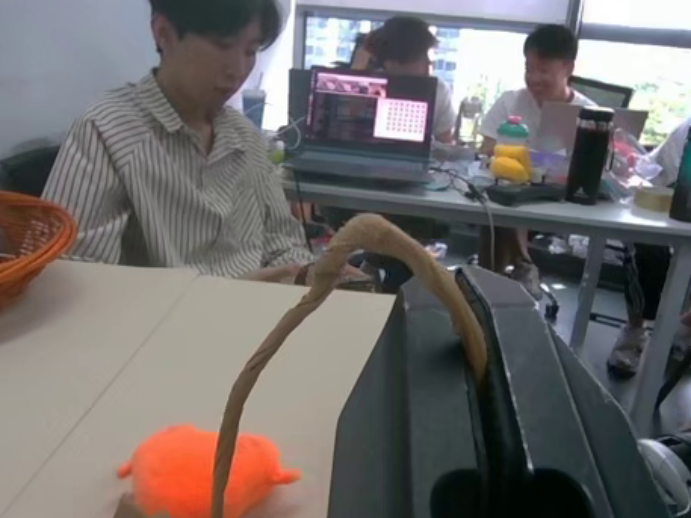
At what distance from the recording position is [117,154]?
2.948 feet

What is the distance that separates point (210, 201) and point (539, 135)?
83.8 cm

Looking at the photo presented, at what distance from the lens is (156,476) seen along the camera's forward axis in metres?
0.389

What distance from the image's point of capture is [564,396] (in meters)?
0.063

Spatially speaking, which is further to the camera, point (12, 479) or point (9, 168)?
point (9, 168)

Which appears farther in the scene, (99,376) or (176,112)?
(176,112)

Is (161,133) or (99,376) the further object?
(161,133)

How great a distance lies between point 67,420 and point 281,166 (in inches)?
33.38

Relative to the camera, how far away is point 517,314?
7.4 cm

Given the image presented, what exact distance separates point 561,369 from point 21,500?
433 millimetres

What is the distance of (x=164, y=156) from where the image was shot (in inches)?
36.94

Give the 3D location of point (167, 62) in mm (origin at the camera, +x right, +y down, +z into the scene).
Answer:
(-270, -300, 917)

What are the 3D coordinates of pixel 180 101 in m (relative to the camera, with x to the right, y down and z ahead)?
(-0.255, -0.245, 0.938)

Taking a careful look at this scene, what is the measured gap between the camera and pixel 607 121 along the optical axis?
1.171 m

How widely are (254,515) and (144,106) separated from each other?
2.346 ft

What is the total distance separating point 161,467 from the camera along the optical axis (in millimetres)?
394

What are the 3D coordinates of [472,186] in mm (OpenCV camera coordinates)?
(262, -149, 1209)

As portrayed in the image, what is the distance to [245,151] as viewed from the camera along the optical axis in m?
1.042

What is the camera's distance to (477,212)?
1.147 meters

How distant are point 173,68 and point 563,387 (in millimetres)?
945

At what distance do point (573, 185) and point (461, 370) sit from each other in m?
1.261
